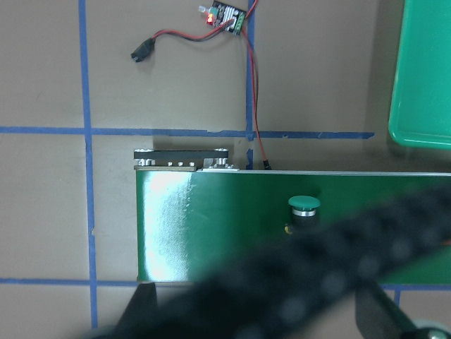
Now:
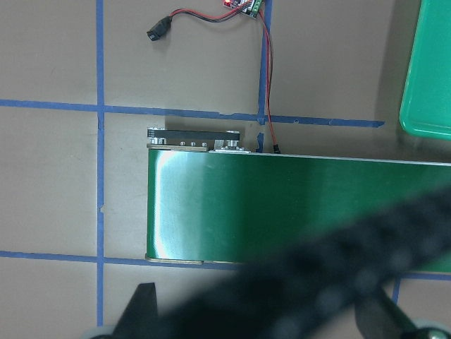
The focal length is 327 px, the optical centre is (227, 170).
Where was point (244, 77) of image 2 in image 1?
[230, 94]
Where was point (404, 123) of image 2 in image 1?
[393, 134]
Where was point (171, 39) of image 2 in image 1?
[155, 60]
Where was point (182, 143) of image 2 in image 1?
[170, 164]
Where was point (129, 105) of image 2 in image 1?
[116, 127]
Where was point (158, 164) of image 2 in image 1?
[145, 186]
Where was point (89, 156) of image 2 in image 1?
[78, 179]
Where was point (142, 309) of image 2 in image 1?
on the gripper
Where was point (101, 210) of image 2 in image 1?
[92, 233]
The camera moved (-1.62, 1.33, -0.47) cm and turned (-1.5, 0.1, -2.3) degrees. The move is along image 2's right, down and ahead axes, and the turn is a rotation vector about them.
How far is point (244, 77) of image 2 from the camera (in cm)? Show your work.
Match in image 1: (230, 94)
Lens distortion: small
Corrected for the turn = (230, 94) rotated by (1.5, -0.1, 2.3) degrees = (233, 85)
Disparity in x = 233 − 244 = -11 px
Pixels from centre = 233 − 227 = 6 px
Depth = (focal length × move right − pixels from centre × move ahead) / disparity = (327 × (-1.62) − 6 × (-0.47)) / (-11) = (-529.74 − (-2.82)) / (-11) = -526.92 / (-11) = 47.9 cm
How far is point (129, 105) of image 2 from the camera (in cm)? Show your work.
Match in image 1: (116, 127)
Lens distortion: small
Corrected for the turn = (116, 127) rotated by (1.5, -0.1, 2.3) degrees = (117, 114)
Disparity in x = 117 − 129 = -12 px
Pixels from centre = 117 − 227 = -110 px
Depth = (focal length × move right − pixels from centre × move ahead) / disparity = (327 × (-1.62) − (-110) × (-0.47)) / (-12) = (-529.74 − 51.7) / (-12) = -581.44 / (-12) = 48.5 cm
